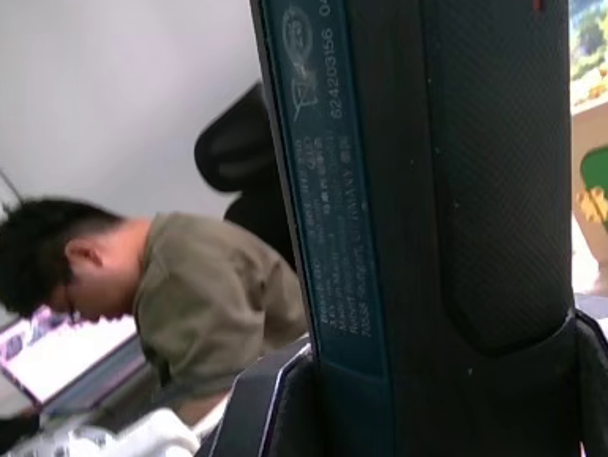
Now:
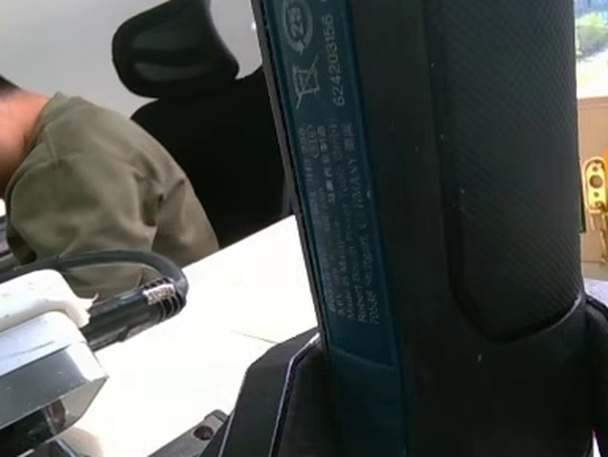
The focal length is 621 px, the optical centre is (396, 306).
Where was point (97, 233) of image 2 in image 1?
[213, 330]
